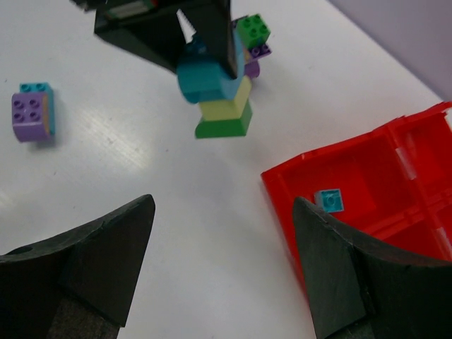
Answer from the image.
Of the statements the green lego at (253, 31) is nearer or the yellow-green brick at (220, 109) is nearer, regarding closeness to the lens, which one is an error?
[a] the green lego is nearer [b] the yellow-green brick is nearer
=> [a]
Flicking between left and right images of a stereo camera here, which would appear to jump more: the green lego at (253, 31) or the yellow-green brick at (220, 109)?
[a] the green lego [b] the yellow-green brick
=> [b]
